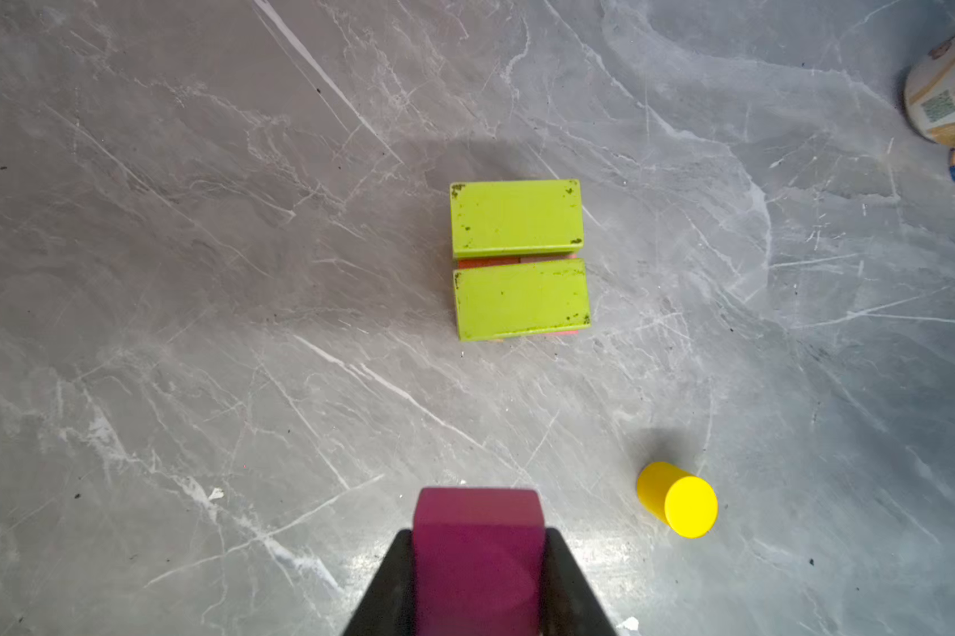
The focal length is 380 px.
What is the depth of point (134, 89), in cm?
21.9
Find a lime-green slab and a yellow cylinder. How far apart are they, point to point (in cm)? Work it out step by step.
Lime-green slab: at (509, 218), depth ≈ 17.3 cm
Yellow cylinder: at (675, 494), depth ≈ 20.3 cm
Difference across the image ≈ 15.7 cm
Depth difference = 20.3 − 17.3 = 3.0 cm
Straight-line distance = √(difference across the image² + depth difference²) = √(15.7² + 3.0²) = 16.0 cm
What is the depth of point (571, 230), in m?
0.175
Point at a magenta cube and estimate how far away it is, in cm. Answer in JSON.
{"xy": [478, 529], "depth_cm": 8.5}
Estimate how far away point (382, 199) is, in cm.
22.8
